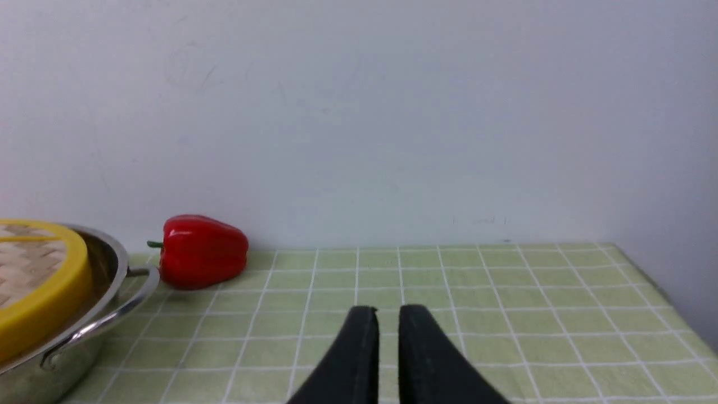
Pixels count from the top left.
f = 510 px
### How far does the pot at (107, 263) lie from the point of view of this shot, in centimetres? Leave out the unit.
45.6

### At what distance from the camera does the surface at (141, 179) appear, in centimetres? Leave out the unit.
56.8

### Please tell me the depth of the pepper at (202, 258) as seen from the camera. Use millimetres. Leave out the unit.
524

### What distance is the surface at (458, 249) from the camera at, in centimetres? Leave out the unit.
58.3

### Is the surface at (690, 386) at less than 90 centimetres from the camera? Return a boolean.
True

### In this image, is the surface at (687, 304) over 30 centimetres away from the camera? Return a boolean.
True

